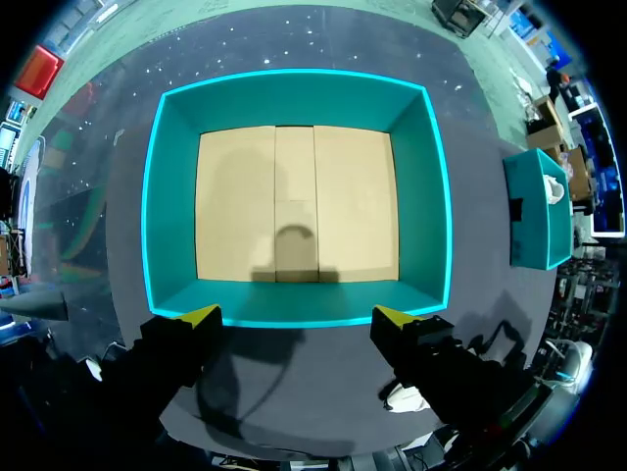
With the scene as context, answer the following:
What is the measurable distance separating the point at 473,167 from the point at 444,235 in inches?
11.98

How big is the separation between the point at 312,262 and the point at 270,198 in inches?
4.83

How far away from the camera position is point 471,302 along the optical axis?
0.354 metres

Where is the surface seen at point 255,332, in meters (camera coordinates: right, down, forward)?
(-0.091, 0.175, 0.337)

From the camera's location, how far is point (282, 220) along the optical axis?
332mm

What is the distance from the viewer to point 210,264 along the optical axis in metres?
0.329

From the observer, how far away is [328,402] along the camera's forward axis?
34.5 cm

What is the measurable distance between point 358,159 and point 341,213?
0.100 meters

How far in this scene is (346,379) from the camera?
0.345 meters

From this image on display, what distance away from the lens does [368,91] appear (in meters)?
0.228

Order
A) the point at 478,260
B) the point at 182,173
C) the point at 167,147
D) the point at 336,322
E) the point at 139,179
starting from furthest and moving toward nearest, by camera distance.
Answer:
the point at 478,260 → the point at 139,179 → the point at 182,173 → the point at 167,147 → the point at 336,322

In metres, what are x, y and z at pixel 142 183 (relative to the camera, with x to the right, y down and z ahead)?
(-0.340, -0.106, 0.323)

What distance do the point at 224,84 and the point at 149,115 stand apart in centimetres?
29.6

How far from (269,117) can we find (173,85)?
29.8cm

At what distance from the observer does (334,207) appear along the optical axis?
33.4 centimetres

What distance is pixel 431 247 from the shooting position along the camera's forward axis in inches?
9.50

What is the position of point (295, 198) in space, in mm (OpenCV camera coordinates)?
(-17, -58, 332)

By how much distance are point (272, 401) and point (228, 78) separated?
57.8cm

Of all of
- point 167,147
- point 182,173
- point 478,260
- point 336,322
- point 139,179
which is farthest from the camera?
point 478,260

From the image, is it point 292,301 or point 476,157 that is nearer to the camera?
point 292,301

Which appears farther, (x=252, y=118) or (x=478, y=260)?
(x=478, y=260)

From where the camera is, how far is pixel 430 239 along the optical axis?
0.244m

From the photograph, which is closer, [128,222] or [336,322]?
[336,322]
